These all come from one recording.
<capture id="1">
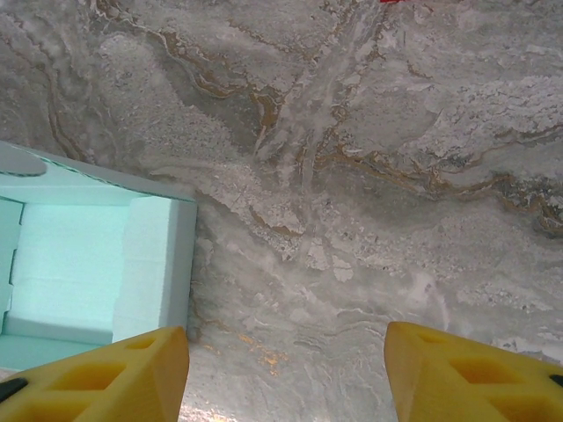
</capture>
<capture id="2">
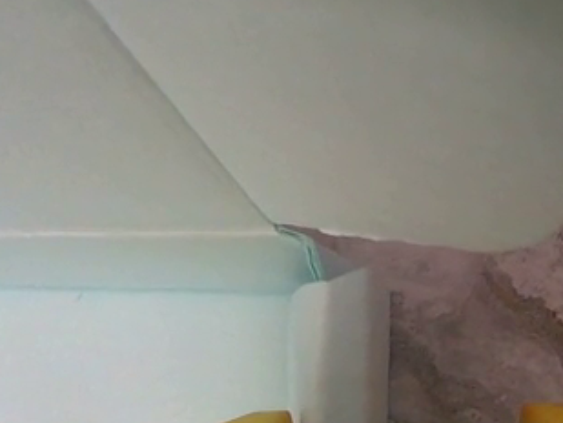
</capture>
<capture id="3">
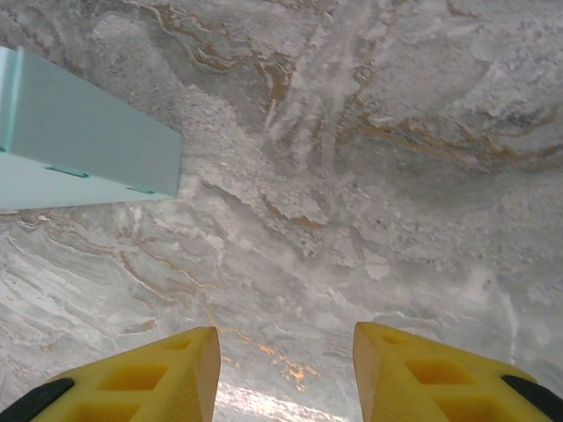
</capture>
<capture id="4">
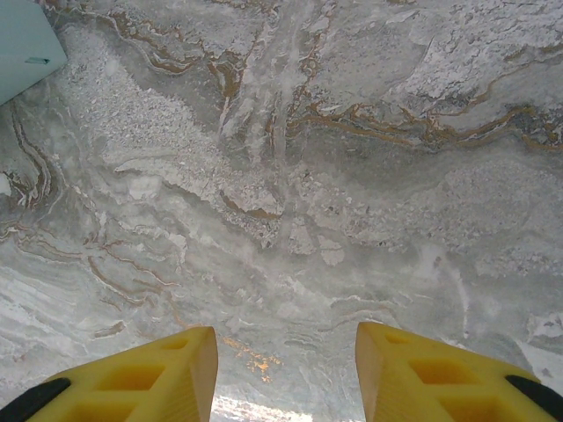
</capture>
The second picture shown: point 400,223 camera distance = 12.7 centimetres
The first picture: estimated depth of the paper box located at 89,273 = 24.3 centimetres
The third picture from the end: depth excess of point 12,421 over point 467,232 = 2.6 centimetres
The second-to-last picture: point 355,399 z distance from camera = 17.0 centimetres
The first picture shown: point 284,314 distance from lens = 21.4 centimetres
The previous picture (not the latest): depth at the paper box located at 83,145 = 14.8 centimetres
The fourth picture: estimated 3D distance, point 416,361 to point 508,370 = 1.6 centimetres
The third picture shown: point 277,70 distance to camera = 20.2 centimetres
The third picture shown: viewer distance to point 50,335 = 23.6 centimetres
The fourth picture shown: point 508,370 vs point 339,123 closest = point 508,370
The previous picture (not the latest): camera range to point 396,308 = 16.8 centimetres
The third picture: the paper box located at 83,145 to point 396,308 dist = 16.3 centimetres
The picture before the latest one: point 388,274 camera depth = 17.1 centimetres
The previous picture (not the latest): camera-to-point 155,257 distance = 21.5 centimetres
